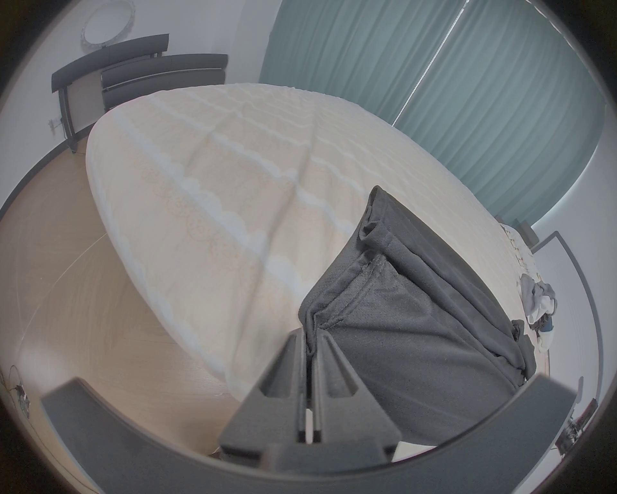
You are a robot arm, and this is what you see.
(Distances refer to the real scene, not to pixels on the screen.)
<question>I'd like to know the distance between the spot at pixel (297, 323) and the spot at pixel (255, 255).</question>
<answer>About 0.050 m, straight-line.</answer>
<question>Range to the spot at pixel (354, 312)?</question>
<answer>It's about 0.100 m away.</answer>
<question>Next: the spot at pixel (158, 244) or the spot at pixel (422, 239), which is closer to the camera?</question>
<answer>the spot at pixel (158, 244)</answer>
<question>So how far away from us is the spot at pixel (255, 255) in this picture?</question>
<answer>0.106 m, roughly.</answer>
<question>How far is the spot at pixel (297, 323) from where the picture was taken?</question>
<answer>Approximately 0.095 m.</answer>
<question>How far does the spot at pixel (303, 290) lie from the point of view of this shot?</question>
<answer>About 0.107 m from the camera.</answer>
